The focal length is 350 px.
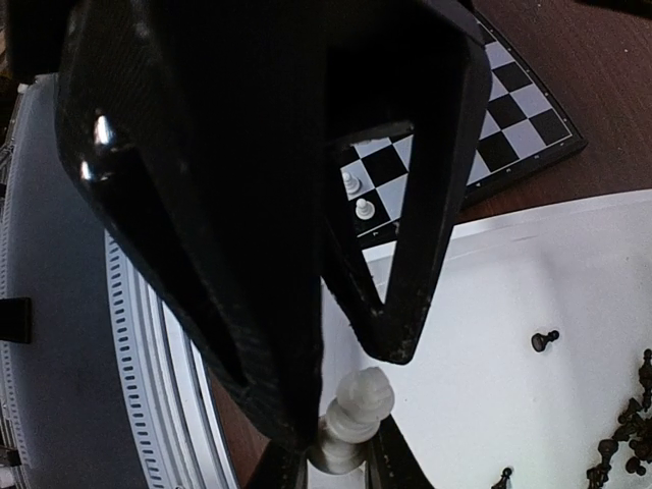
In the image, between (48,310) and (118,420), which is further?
(48,310)

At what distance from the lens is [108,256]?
370mm

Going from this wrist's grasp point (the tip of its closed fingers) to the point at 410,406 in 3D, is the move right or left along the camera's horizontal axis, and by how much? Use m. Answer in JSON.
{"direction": "right", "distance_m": 0.063}

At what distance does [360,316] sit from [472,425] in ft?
0.755

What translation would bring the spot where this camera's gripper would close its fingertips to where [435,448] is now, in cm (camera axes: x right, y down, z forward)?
(8.5, 11.7, 15.0)

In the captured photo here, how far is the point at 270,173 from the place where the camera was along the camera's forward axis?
0.034m

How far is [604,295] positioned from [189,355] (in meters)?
0.394

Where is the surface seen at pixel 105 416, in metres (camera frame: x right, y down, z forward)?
(-0.278, 0.215, 0.325)

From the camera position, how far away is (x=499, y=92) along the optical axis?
0.279 m

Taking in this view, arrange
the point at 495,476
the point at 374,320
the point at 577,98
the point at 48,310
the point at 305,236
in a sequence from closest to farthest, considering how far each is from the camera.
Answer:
the point at 305,236 < the point at 374,320 < the point at 495,476 < the point at 577,98 < the point at 48,310

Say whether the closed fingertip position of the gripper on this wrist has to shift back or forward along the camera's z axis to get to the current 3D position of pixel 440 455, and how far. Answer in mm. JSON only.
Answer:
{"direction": "forward", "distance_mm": 147}

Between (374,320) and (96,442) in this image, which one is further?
(96,442)

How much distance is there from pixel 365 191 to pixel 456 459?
244 mm

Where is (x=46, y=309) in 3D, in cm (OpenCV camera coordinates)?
(-42.6, 10.0, 38.8)

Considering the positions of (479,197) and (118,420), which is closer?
(479,197)

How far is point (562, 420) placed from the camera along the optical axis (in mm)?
219

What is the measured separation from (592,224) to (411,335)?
22.3 centimetres

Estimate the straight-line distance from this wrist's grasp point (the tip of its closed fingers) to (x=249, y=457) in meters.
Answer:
0.256

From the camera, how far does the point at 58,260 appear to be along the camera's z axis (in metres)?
0.399

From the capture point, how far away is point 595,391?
0.708ft

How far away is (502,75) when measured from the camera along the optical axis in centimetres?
28.2

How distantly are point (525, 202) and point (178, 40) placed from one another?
0.306m

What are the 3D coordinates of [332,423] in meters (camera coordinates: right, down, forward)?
(0.000, 0.041, 0.072)

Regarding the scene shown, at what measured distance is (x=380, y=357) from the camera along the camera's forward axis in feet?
0.273

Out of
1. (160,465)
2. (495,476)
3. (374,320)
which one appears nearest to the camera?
(374,320)

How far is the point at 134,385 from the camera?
0.323 metres

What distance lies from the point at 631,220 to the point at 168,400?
1.515 ft
